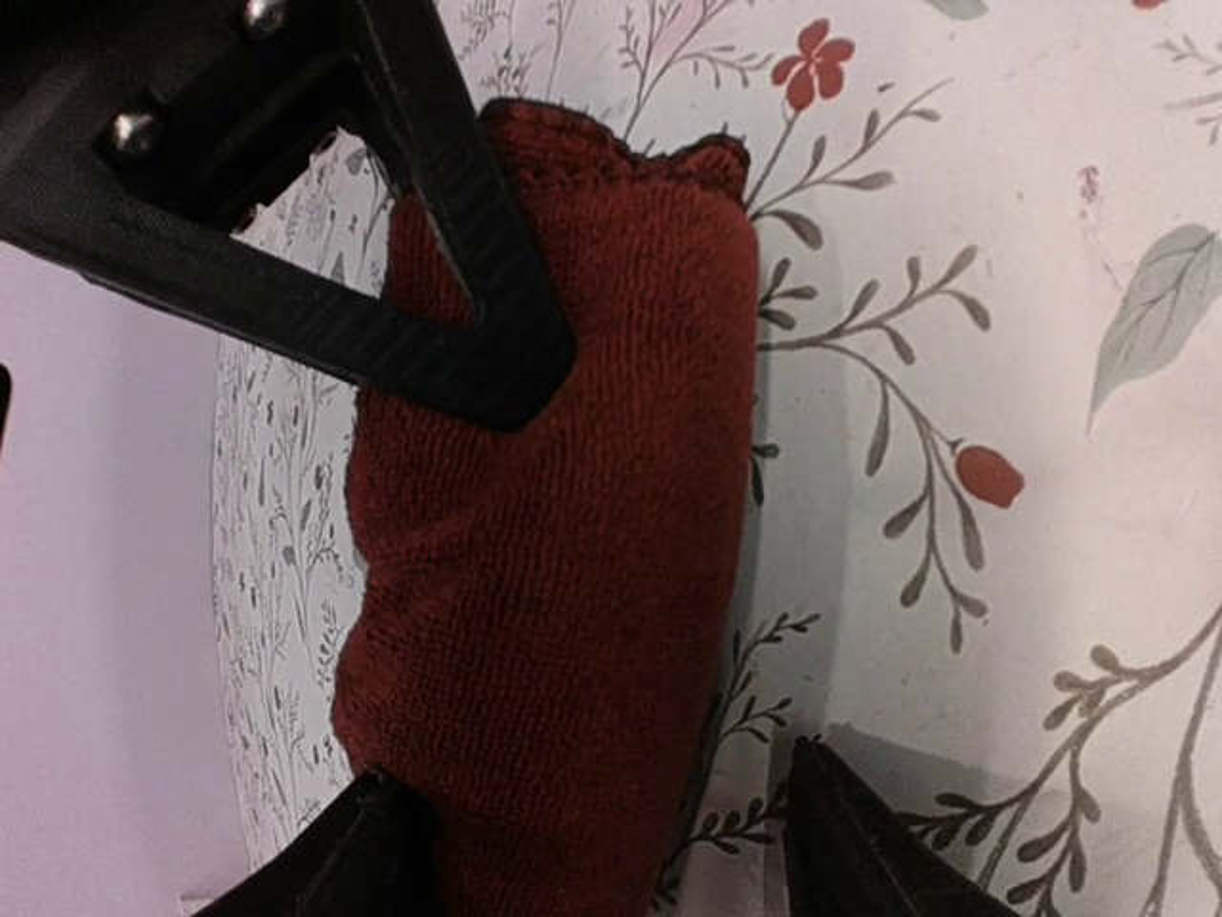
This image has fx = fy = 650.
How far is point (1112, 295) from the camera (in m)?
0.066
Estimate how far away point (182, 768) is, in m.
0.462
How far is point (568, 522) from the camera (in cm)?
8.2
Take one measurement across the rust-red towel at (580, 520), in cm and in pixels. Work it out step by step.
Real size ≈ 5.6 cm
Opposite edges: (348, 491), (737, 540)
Apparent size = √((737 - 348)² + (540 - 491)²) = 392 px
